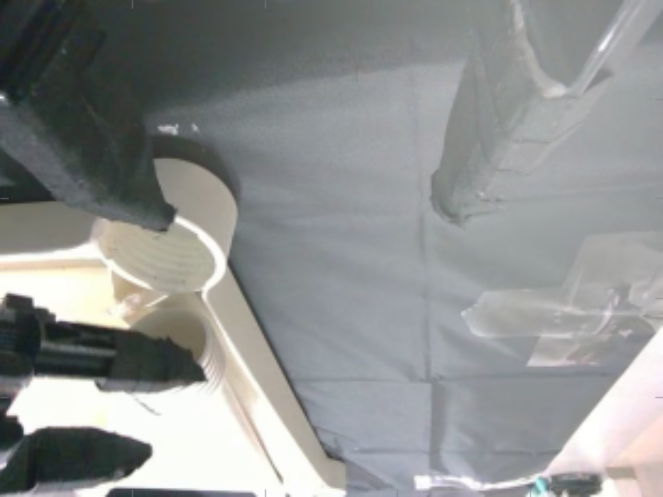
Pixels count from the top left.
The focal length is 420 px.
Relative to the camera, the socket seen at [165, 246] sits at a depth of 21.6 cm.
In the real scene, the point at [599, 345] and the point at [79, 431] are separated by 33.4 cm, point to point.
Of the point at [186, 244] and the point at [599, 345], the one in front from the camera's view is the point at [186, 244].
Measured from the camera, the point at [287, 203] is 22.2 cm away.
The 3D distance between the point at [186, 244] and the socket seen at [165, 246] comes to 1.1 cm.
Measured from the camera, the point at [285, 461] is 45.3 cm away.
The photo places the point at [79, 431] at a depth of 19.9 cm.
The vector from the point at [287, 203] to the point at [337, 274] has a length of 6.6 cm.
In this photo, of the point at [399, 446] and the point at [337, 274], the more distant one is the point at [399, 446].
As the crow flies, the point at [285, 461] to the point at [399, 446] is 14.9 cm.
